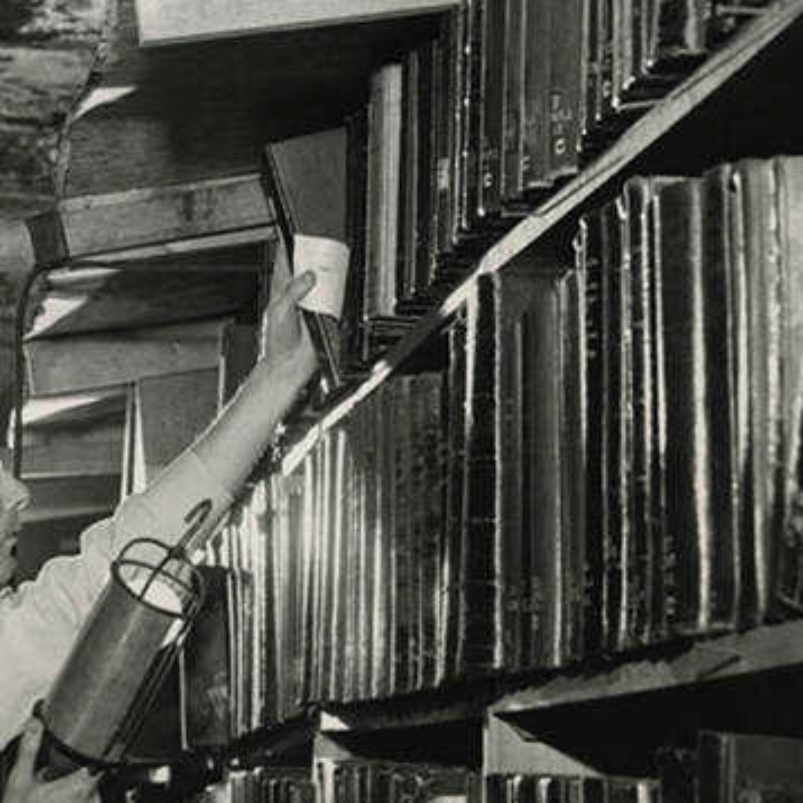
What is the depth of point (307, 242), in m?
3.31
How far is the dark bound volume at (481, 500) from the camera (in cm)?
214.5
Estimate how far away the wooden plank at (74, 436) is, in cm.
591.0
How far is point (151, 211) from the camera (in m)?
3.48
